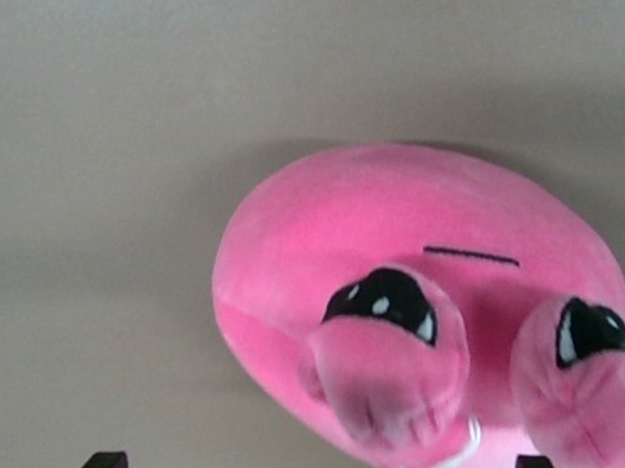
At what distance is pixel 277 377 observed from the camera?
27.0 cm

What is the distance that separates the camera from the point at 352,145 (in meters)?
0.345

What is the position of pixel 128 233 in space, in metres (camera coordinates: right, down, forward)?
(-0.102, 0.000, 0.375)

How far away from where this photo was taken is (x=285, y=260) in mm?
251

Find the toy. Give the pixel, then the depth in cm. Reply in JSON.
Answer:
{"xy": [425, 315], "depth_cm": 18.9}

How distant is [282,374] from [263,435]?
0.160 metres

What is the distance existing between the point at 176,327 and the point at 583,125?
0.256m

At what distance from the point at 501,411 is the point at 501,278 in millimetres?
46

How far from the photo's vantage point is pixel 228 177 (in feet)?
1.183

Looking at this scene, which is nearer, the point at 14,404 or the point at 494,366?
the point at 494,366

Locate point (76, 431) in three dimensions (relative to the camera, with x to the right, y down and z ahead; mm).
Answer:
(-147, 124, 418)

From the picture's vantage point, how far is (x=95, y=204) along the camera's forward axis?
37.1 centimetres

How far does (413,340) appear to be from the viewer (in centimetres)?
18.0

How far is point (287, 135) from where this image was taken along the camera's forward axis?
35.1 cm

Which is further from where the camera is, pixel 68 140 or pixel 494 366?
pixel 68 140

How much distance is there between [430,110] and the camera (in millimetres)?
341

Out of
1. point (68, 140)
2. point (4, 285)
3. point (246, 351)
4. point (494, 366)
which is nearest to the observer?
point (494, 366)

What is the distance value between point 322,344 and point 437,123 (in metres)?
0.191
